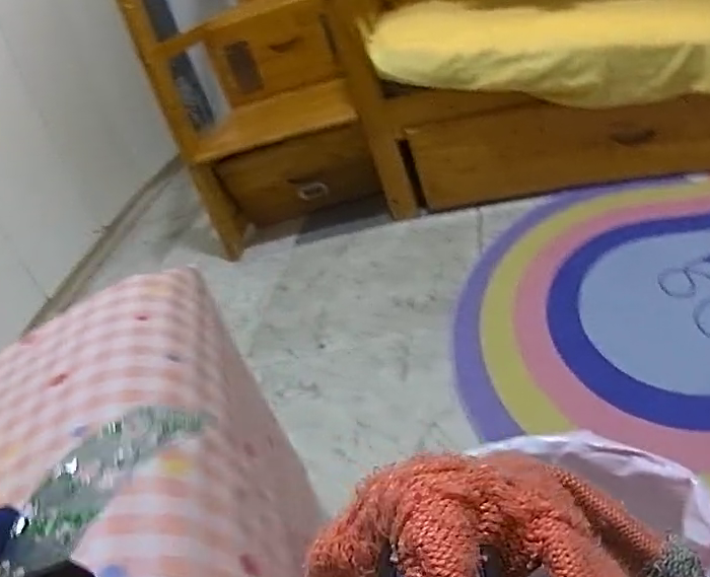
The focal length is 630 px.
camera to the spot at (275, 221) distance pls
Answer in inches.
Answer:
~64.4 in
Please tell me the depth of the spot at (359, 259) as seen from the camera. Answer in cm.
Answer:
~134.0 cm
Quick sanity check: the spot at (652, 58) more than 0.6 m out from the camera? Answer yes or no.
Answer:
yes
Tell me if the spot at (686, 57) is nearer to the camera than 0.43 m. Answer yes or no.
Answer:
no
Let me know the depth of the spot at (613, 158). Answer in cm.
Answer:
~124.6 cm
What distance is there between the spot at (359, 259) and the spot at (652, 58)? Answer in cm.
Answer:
~74.0 cm
